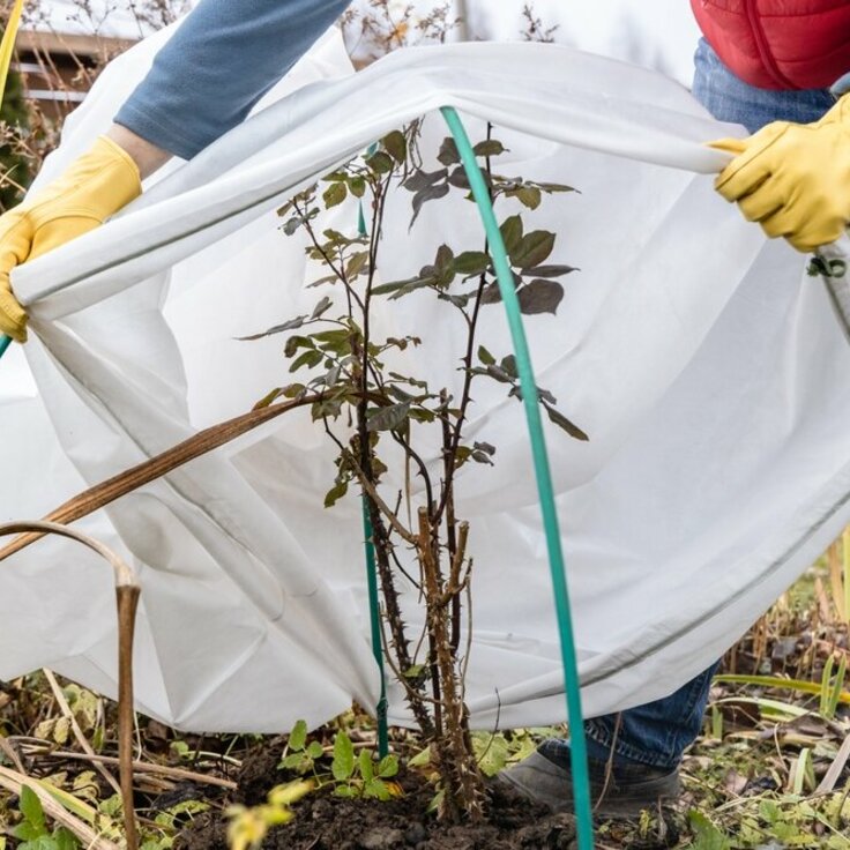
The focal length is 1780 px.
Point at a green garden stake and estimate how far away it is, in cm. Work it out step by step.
Pixel: (371, 588)
Edge pixels: (371, 149), (380, 754)
Span in the image = sqrt((380 - 371)^2 + (754 - 149)^2) = 605 px
True span: about 76.5 cm
Distance = focal length * true span / span in the image = 1780 * 76.5 / 605 = 225.1 cm
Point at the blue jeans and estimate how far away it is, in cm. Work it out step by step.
Pixel: (688, 703)
Edge pixels: (642, 761), (752, 91)
Span in the image = sqrt((752 - 642)^2 + (761 - 91)^2) = 679 px
True span: about 88.2 cm
Distance = focal length * true span / span in the image = 1780 * 88.2 / 679 = 231.2 cm
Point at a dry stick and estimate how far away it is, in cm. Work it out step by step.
Pixel: (449, 690)
Edge pixels: (422, 507), (470, 819)
Span in the image = sqrt((470 - 422)^2 + (819 - 507)^2) = 316 px
True span: about 36.3 cm
Distance = focal length * true span / span in the image = 1780 * 36.3 / 316 = 204.5 cm
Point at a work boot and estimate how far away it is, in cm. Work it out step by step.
Pixel: (603, 799)
Edge pixels: (499, 774), (677, 792)
Span in the image = sqrt((677 - 499)^2 + (792 - 774)^2) = 179 px
True span: about 23.1 cm
Distance = focal length * true span / span in the image = 1780 * 23.1 / 179 = 229.7 cm
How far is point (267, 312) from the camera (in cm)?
222.2
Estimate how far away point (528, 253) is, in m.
1.959
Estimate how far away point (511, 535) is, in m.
2.280
